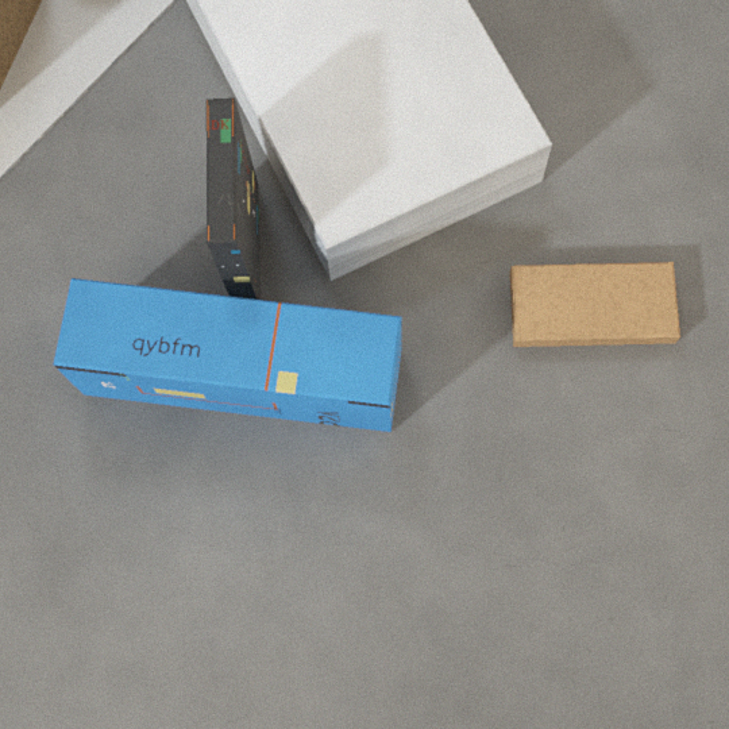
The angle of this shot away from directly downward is 16°.
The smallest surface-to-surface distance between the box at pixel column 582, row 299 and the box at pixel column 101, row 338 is 4 cm.
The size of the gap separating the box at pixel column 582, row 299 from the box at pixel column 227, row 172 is 9 cm.
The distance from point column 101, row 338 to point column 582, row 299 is 16 cm.
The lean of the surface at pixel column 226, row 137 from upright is 87°.
